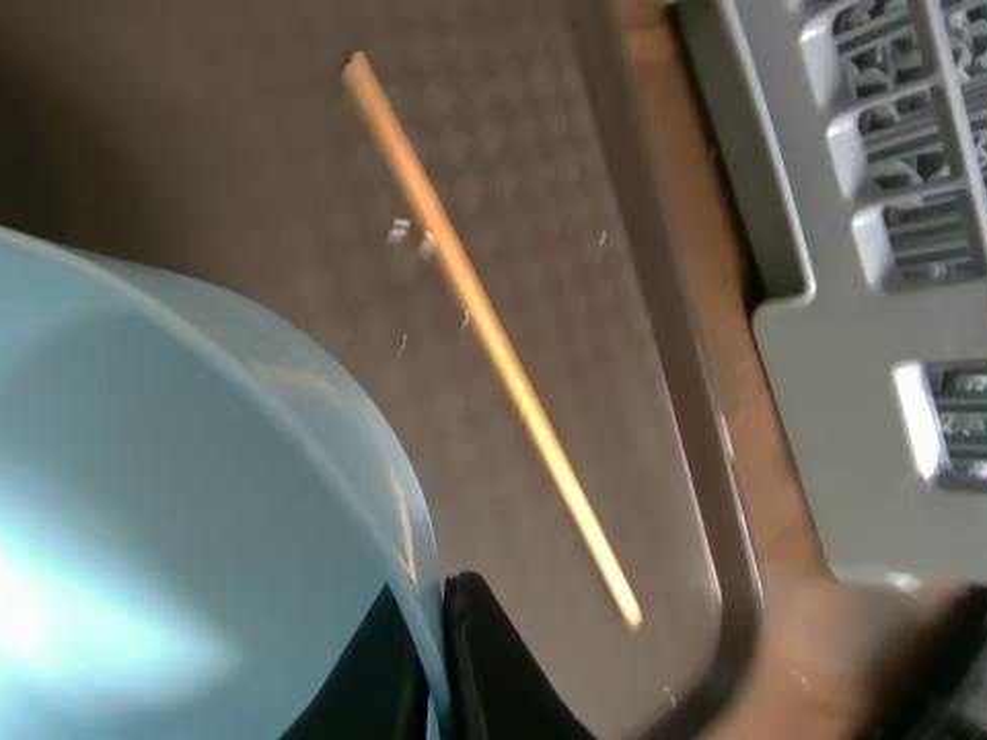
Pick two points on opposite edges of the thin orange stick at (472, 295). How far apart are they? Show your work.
Actual size ~ 24.6 cm
Edges: (350, 61), (641, 621)
Size in the image = sqrt((641 - 350)**2 + (621 - 61)**2) = 631 px
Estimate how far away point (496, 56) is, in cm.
25.7
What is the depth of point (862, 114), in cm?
25.7
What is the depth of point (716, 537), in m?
0.304
